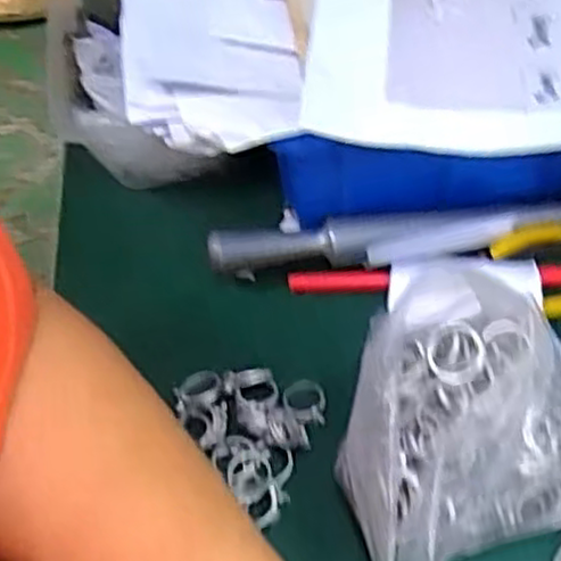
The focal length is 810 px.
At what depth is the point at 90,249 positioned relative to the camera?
50.6 centimetres

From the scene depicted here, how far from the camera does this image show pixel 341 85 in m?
0.355

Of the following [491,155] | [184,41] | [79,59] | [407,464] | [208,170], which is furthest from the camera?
[208,170]

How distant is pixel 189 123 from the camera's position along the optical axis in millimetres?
359

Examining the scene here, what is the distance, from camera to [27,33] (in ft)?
6.022

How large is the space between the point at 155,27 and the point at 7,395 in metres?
0.191

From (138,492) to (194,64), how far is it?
0.192 metres

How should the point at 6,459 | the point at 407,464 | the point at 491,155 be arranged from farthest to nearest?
the point at 491,155
the point at 407,464
the point at 6,459

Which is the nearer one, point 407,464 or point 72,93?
point 407,464

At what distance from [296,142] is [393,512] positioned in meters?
0.160

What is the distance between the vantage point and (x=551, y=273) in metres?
0.394

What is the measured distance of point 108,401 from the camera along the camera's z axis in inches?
11.66

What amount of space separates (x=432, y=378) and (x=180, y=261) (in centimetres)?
23.1

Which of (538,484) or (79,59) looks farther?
(79,59)

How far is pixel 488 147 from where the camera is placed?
0.339 m

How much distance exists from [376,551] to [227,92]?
0.204 metres

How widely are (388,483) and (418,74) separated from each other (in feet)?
0.595

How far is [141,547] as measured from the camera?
10.01 inches

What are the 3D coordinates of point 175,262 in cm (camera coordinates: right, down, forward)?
(-6.3, -1.1, 50.2)

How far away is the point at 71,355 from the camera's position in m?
0.304

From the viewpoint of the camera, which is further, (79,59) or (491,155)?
(79,59)

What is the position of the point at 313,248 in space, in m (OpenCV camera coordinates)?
(0.017, -0.016, 0.405)

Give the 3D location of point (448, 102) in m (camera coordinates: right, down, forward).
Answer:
(0.076, -0.080, 0.359)
